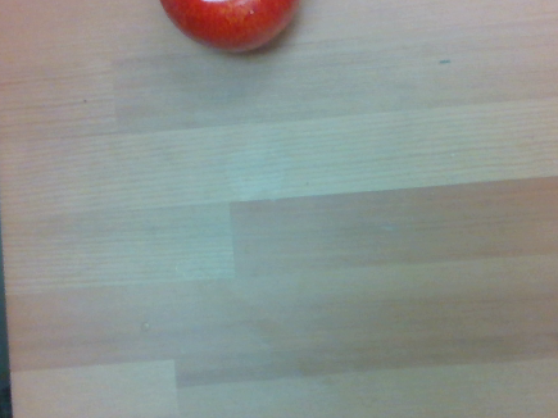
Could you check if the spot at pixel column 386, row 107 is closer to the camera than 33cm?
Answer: no
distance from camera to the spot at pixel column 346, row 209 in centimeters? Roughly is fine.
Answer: approx. 42cm
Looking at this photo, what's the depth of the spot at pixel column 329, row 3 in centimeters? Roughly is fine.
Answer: approx. 43cm
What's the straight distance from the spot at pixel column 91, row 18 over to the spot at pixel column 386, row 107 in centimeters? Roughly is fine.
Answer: approx. 17cm
